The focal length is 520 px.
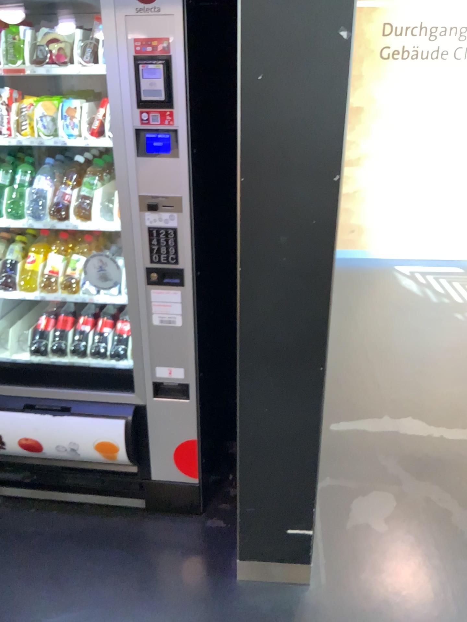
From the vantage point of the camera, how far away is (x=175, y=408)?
6.05 feet

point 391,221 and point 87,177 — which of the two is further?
point 391,221

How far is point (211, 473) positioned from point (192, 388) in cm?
49

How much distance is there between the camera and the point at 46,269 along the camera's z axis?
1944 mm

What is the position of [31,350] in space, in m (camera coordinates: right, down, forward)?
(-0.82, 0.19, 2.12)

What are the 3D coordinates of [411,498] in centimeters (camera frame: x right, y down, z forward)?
(72, 78, 211)

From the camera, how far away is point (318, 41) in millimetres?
1109

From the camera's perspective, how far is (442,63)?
165 inches

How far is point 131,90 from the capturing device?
143 centimetres

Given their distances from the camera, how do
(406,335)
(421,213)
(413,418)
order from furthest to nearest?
(421,213)
(406,335)
(413,418)

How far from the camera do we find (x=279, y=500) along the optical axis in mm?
1631

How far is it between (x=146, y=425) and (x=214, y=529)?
1.62 ft

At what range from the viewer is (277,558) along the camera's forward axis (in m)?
1.73

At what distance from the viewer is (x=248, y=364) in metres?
1.43

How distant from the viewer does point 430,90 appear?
4.29m

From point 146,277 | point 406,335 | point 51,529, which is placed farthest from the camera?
point 406,335

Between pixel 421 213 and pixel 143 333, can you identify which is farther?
pixel 421 213

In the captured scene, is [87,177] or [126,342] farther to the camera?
[126,342]

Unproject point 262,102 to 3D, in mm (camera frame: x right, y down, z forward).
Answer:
(67, -450, 1162)

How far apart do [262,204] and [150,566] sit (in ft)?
4.35

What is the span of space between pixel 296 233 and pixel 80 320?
108 cm

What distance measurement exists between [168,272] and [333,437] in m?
1.29

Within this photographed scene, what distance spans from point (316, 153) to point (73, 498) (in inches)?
64.1
